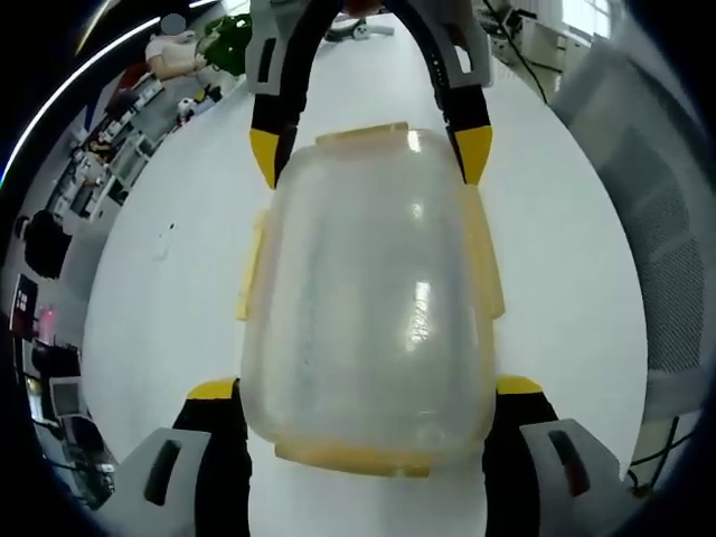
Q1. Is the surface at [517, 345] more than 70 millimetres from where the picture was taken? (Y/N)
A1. Y.

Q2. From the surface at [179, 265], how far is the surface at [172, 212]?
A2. 143 millimetres.

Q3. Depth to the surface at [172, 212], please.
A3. 300 millimetres.

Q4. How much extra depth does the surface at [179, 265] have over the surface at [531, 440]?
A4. 195 millimetres.

